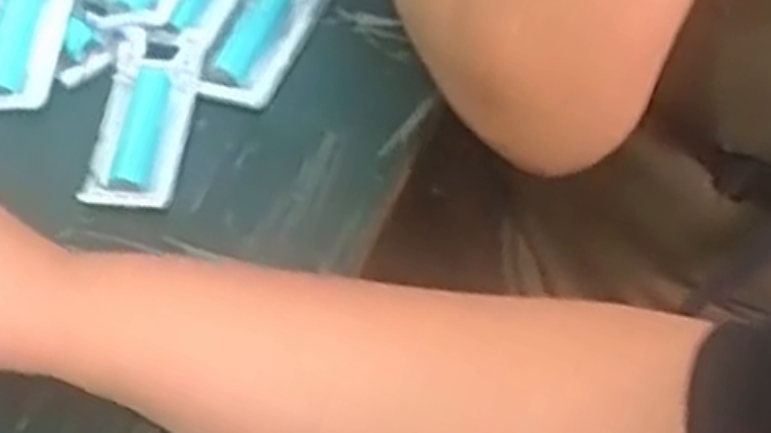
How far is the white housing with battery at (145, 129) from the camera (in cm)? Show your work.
Endpoints: (137, 28), (89, 204)
Real span: about 9.0 cm
Span in pixels = sqrt((137 - 89)^2 + (204 - 28)^2) = 182 px
Focal length: about 1240 px
Distance = focal length * real span / span in pixels = 1240 * 9.0 / 182 = 61.3 cm
